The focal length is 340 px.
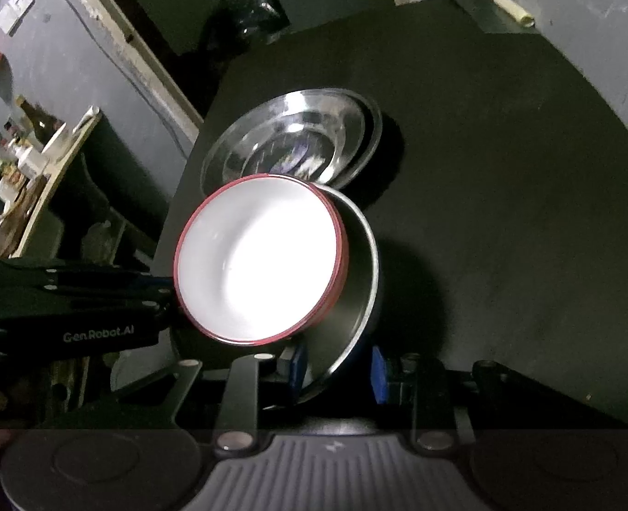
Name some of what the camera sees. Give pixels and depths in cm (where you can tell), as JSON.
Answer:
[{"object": "bowls", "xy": [258, 261], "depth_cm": 15.9}, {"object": "cluttered shelf", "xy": [32, 160]}]

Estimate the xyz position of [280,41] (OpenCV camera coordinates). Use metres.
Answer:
(-0.067, -0.388, 0.533)

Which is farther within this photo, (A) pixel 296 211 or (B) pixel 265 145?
(B) pixel 265 145

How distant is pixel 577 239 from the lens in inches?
6.98

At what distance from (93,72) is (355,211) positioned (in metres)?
1.075

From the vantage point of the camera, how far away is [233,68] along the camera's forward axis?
1.789 feet

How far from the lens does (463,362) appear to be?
17.5 centimetres

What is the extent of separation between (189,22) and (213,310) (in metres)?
2.057

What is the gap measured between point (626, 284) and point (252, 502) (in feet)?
0.763

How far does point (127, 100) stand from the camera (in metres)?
0.877

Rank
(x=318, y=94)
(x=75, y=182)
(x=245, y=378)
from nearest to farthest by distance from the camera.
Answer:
(x=245, y=378), (x=318, y=94), (x=75, y=182)

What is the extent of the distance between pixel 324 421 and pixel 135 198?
1.359 meters

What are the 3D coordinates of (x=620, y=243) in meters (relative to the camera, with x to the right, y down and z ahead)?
(0.204, -0.008, 0.160)

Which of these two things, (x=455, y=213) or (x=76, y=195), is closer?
(x=455, y=213)

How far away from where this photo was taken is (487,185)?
8.92 inches

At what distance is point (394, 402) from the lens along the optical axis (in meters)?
0.090

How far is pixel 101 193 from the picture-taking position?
1.056 metres

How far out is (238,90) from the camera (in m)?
0.471
